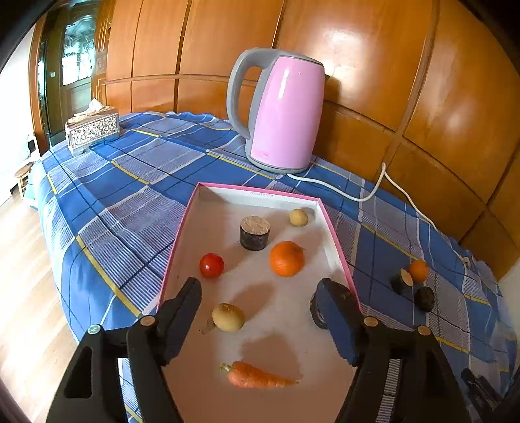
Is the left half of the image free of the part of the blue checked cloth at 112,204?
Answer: no
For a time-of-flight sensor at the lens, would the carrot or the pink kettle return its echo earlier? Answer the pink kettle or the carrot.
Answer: the carrot
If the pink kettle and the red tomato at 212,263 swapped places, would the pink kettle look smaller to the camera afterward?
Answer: no
